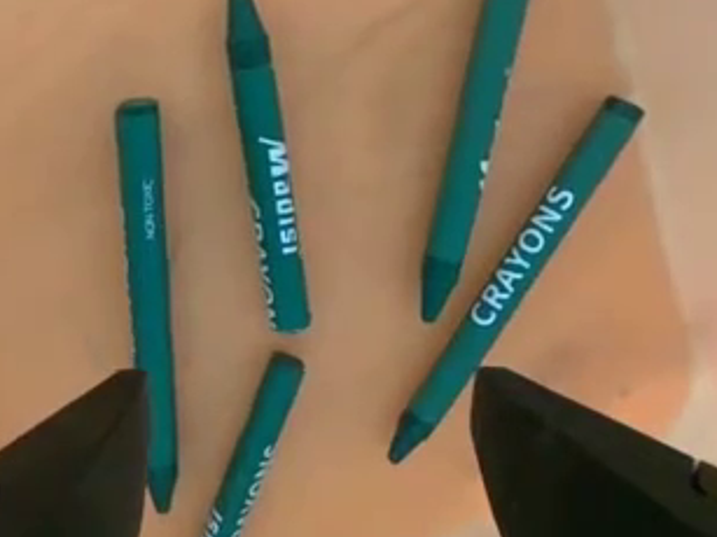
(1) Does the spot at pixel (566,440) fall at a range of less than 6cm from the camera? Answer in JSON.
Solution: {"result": false}
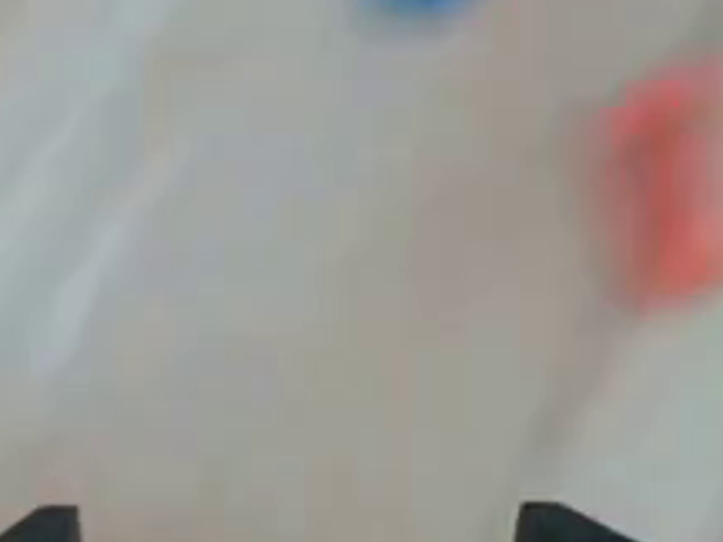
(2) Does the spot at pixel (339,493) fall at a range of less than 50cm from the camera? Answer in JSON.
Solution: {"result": true}
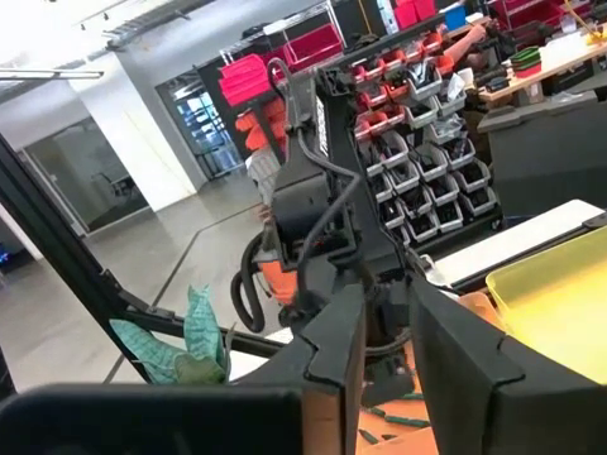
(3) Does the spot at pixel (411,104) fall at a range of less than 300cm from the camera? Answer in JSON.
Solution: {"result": true}
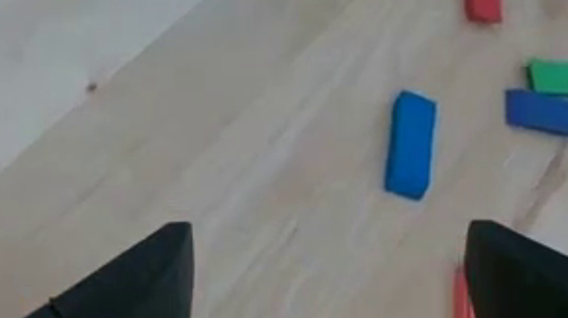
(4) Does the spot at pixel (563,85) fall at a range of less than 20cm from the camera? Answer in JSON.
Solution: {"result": false}
